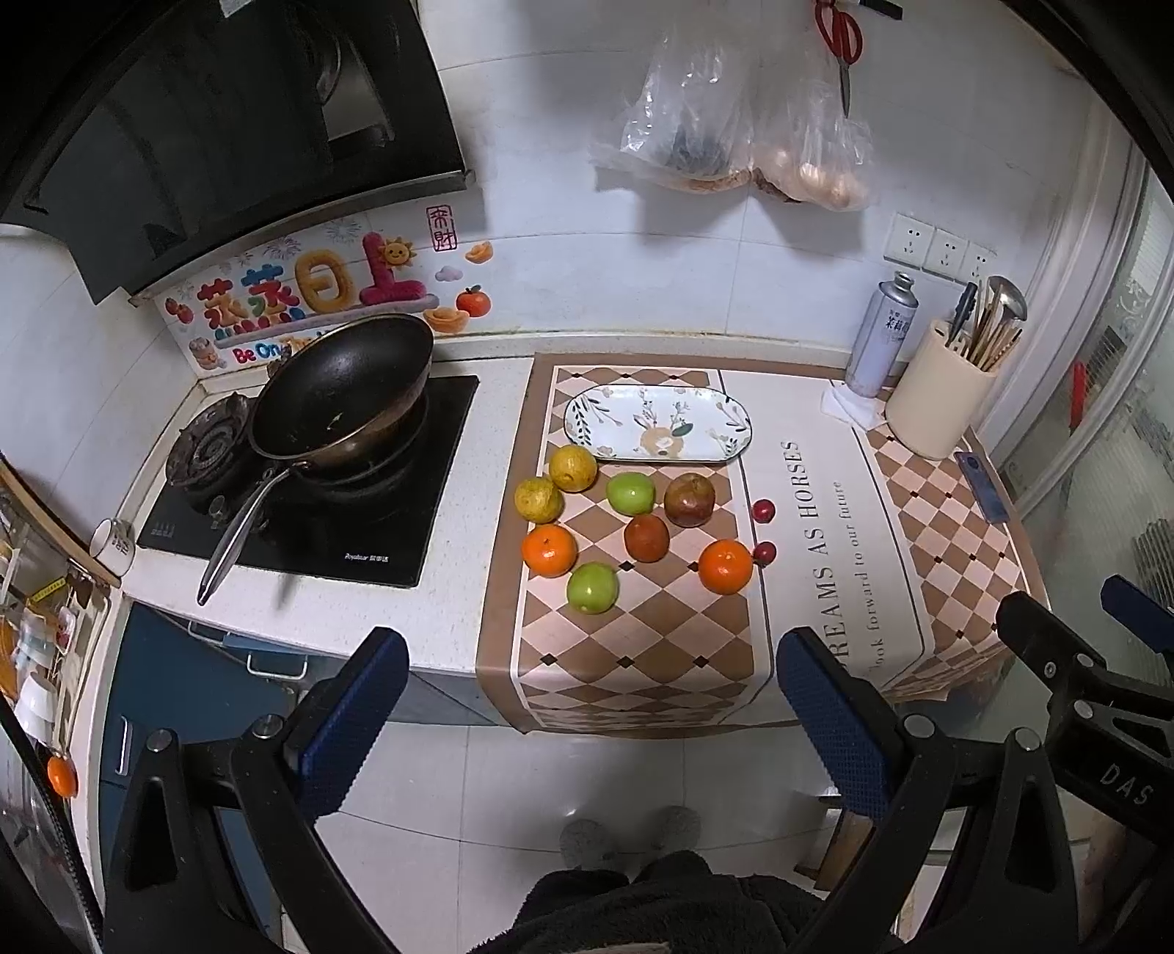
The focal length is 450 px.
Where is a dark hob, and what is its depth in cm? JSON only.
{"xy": [368, 528], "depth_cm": 56.8}
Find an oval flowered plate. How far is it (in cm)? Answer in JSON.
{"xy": [621, 422], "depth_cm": 66.7}
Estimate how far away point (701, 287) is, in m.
0.672
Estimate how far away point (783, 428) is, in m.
0.662
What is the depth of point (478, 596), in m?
0.514
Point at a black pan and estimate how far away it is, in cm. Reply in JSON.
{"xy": [336, 402], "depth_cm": 64.2}
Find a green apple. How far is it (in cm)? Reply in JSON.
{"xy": [593, 588], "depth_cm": 47.2}
